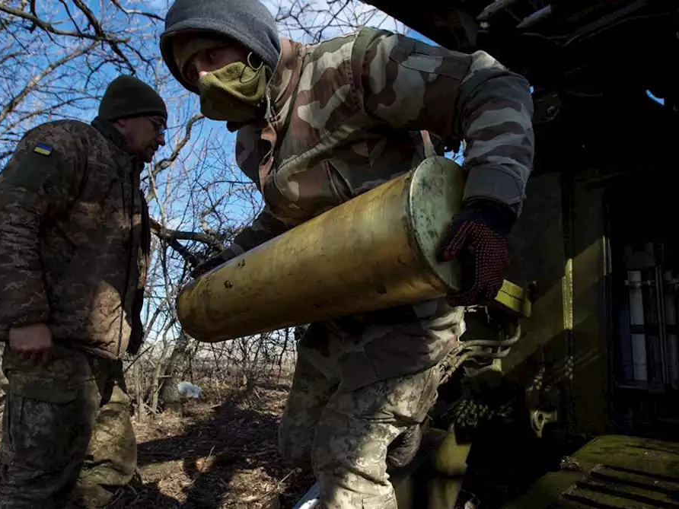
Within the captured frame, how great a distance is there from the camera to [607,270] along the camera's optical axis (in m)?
3.97

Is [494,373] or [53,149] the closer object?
[53,149]

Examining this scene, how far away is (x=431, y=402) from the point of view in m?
2.20

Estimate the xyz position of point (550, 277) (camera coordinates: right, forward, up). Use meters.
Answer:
(1.35, 4.11, -0.15)

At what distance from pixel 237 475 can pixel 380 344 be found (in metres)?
3.13

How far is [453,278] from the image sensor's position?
1.50 meters

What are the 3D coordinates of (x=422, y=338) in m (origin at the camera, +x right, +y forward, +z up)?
(0.26, 2.06, -0.27)

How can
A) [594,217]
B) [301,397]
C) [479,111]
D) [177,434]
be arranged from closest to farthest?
[479,111] → [301,397] → [594,217] → [177,434]

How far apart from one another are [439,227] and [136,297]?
6.92 feet

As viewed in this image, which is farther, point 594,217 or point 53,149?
point 594,217

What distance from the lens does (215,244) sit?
5.12 meters

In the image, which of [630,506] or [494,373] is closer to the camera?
[630,506]

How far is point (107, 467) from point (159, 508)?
87 cm

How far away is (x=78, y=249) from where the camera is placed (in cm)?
290

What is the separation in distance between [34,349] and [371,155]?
61.2 inches

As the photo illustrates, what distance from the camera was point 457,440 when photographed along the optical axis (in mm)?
3922

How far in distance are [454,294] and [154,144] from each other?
234cm

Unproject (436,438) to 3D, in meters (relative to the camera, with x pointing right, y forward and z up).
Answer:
(0.58, 3.85, -1.10)

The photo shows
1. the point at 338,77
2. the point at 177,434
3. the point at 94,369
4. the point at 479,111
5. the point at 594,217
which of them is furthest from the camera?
the point at 177,434

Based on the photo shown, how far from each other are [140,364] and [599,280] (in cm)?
484

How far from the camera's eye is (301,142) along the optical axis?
82.2 inches

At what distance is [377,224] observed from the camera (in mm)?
1538

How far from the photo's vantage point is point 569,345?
397 cm
